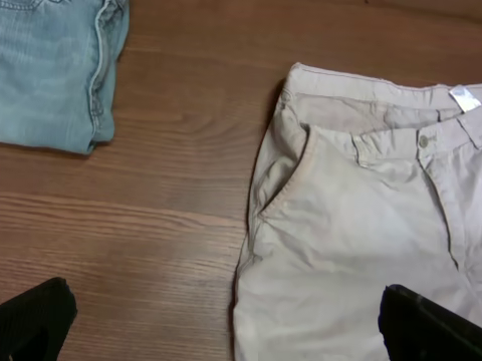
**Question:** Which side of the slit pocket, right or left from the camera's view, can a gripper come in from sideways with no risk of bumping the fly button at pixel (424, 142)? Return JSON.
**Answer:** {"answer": "left"}

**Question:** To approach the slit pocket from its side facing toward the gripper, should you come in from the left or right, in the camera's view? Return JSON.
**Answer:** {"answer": "left"}

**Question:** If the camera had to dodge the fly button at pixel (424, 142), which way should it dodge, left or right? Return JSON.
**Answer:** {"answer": "left"}

